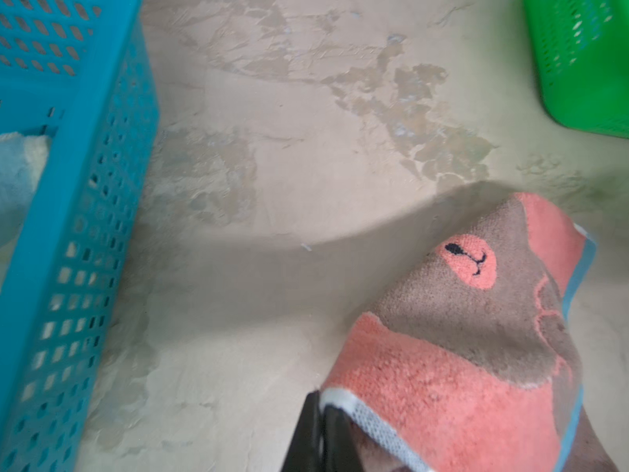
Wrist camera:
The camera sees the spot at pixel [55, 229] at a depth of 9 centimetres.
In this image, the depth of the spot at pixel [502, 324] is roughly 15 centimetres.
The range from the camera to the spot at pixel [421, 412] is 11 centimetres.
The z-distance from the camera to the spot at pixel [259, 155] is 22 centimetres.
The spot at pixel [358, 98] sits 25 centimetres from the camera.
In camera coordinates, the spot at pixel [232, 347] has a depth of 19 centimetres.
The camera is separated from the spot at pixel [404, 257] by 22 centimetres.
